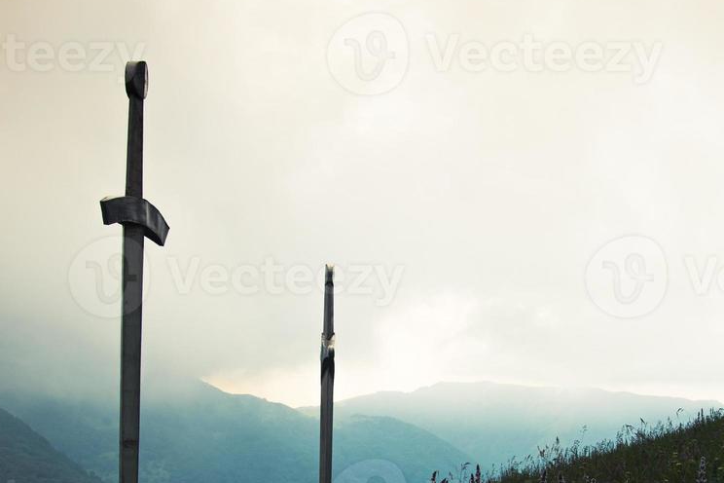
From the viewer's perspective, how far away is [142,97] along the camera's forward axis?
10.0 metres

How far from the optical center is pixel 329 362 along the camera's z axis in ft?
50.9

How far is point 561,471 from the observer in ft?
28.7

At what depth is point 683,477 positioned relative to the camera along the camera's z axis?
6.72 meters

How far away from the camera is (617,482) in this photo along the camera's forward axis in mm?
7209

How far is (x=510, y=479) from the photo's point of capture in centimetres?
952

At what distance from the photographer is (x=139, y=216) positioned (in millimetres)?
9527

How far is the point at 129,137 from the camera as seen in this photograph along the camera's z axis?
390 inches

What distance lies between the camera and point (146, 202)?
9.67 metres
